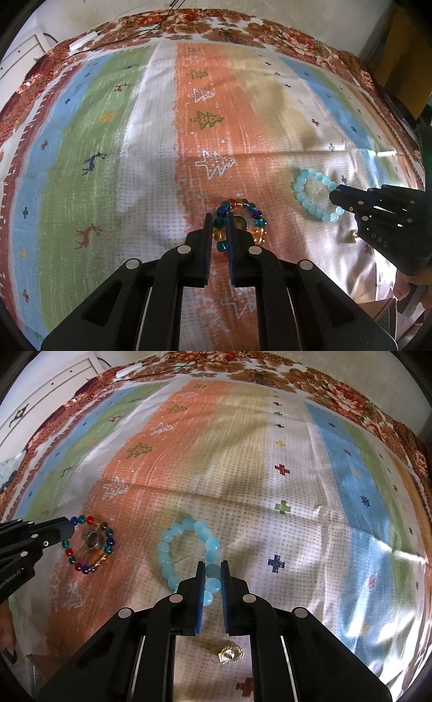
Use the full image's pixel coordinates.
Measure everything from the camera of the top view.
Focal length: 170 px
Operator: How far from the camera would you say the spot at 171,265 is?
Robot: 0.066m
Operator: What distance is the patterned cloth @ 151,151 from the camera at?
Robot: 0.172m
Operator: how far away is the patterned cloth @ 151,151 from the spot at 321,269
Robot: 0.230m
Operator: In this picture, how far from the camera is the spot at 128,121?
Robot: 0.188m
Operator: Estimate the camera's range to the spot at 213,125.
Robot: 0.204m
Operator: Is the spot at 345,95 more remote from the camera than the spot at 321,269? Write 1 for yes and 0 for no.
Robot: 1
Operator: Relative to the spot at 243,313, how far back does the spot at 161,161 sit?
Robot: 0.060m
